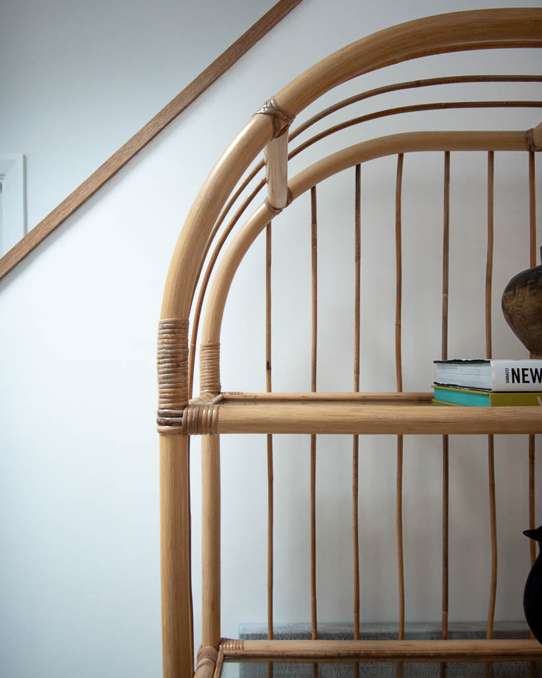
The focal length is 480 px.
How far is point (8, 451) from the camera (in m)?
0.822
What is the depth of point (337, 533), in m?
0.807
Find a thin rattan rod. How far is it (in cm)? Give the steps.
Position in the image: (533, 439)
Edge pixels: (533, 154), (533, 675)
Size in pixels = 675 − 154 = 521 px
Actual size ≈ 76.0 cm
Depth = focal length × actual size / size in pixels = 480 × 76.0 / 521 = 70.0 cm
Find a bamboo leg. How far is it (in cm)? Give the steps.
Position in the image: (211, 541)
Edge pixels: (211, 435), (213, 647)
Size in pixels = √((213 − 211)² + (647 − 435)²) = 212 px
Actual size ≈ 28.7 cm
Depth = focal length × actual size / size in pixels = 480 × 28.7 / 212 = 65.0 cm
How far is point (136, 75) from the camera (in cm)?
91.9
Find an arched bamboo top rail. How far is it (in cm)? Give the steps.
Position in the image: (329, 171)
Edge pixels: (209, 290), (540, 128)
Size in pixels = √((540 − 209)² + (290 − 128)²) = 369 px
Actual size ≈ 53.6 cm
Depth = focal length × actual size / size in pixels = 480 × 53.6 / 369 = 69.7 cm
